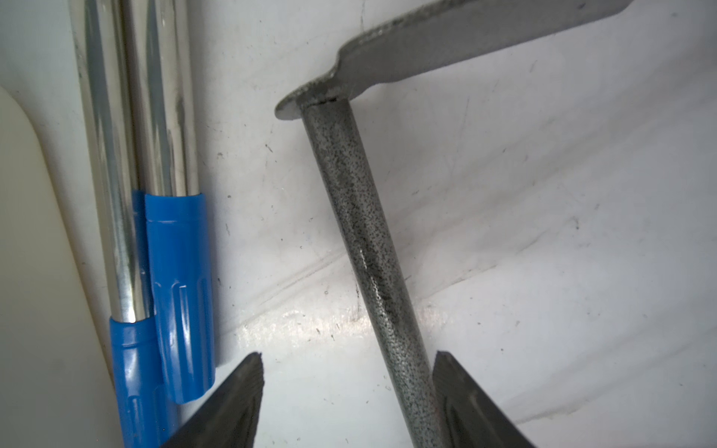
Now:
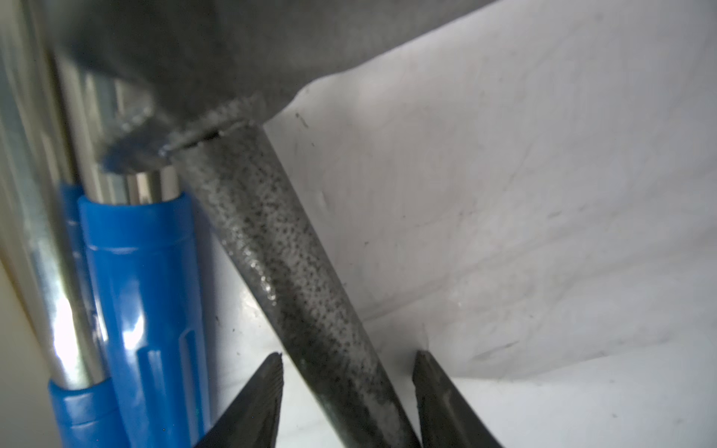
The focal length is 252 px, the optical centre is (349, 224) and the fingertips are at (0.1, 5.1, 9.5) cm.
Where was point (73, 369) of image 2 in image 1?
[128, 308]
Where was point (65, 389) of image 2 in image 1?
[121, 322]
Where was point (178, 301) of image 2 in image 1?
[197, 256]
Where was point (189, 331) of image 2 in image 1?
[202, 279]
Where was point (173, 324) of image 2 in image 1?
[193, 271]
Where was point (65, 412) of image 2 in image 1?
[119, 339]
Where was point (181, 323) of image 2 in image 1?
[198, 273]
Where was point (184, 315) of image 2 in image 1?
[200, 267]
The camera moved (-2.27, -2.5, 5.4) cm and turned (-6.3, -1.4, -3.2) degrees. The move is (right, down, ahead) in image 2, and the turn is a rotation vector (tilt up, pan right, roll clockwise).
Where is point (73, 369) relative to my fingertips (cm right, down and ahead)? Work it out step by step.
Match in image 1: (128, 308)
Lens distortion: small
With the camera's turn undone = (128, 308) rotated by (6.3, 1.4, 3.2) degrees = (141, 265)
Shift in y = 265 - 369 = -104 px
Pixels from centre = 265 - 224 = 41 px
Depth = (focal length * move down - pixels from centre * move ahead) / shift = (252 * (-2.5) - 41 * 5.4) / (-104) = (-630 - 221.4) / (-104) = -851.4 / (-104) = 8.2 cm
Right of the camera ≈ -9.0 cm
Down from the camera ≈ 4.4 cm
From the fingertips = (right, down, depth) - fingertips = (-9.0, 4.4, 8.2) - (0.1, 5.1, 9.5) = (-9.1, -0.7, -1.3) cm
Would closing now pinch that exact spot? no
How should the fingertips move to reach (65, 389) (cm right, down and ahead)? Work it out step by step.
Match in image 1: (121, 322)
Lens distortion: small
With the camera's turn undone = (121, 322) rotated by (6.3, 1.4, 3.2) degrees = (135, 278)
Shift in y = 278 - 389 = -111 px
Pixels from centre = 278 - 224 = 54 px
Depth = (focal length * move down - pixels from centre * move ahead) / shift = (252 * (-2.5) - 54 * 5.4) / (-111) = (-630 - 291.6) / (-111) = -921.6 / (-111) = 8.3 cm
Right of the camera ≈ -9.4 cm
Down from the camera ≈ 5.1 cm
From the fingertips = (right, down, depth) - fingertips = (-9.4, 5.1, 8.3) - (0.1, 5.1, 9.5) = (-9.5, 0.0, -1.2) cm
Would closing now pinch that exact spot? no
